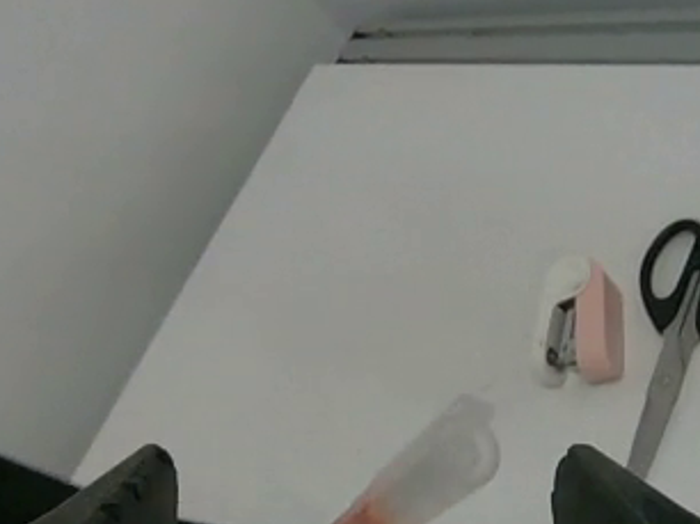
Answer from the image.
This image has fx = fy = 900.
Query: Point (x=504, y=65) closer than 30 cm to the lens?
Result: no
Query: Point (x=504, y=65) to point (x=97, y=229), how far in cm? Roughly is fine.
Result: 39 cm
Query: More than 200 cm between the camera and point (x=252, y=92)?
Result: no
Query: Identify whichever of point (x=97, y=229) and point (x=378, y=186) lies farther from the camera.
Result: point (x=97, y=229)
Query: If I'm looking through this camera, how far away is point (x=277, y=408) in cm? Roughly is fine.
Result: 60 cm
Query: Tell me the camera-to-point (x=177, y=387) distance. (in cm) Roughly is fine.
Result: 69 cm
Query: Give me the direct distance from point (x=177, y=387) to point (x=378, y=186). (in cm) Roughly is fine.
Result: 22 cm
